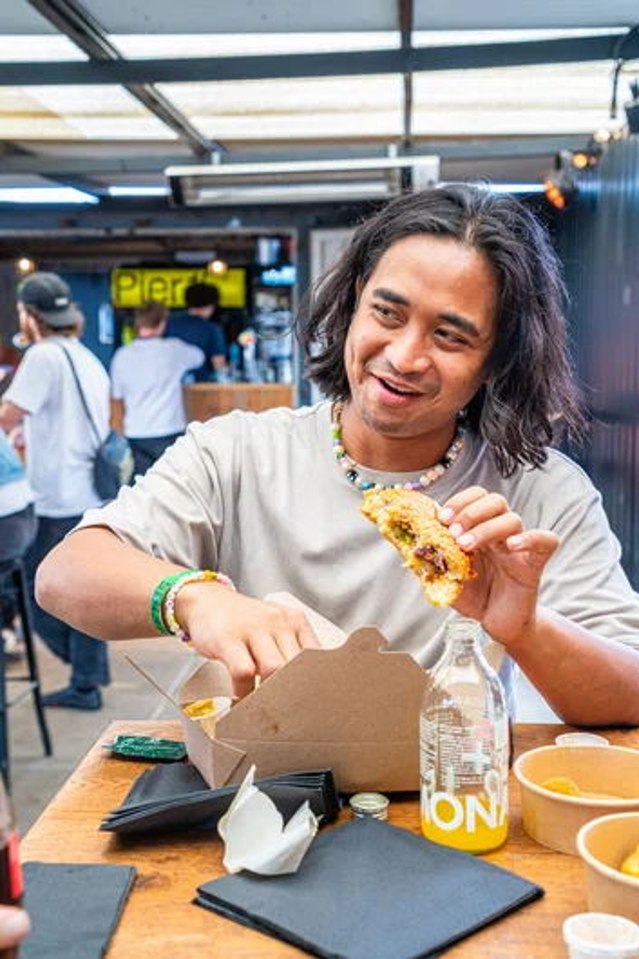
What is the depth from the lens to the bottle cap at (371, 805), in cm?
129.0
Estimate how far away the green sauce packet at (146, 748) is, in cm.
151.4
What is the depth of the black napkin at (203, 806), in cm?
121.4
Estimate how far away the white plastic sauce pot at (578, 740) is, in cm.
154.0
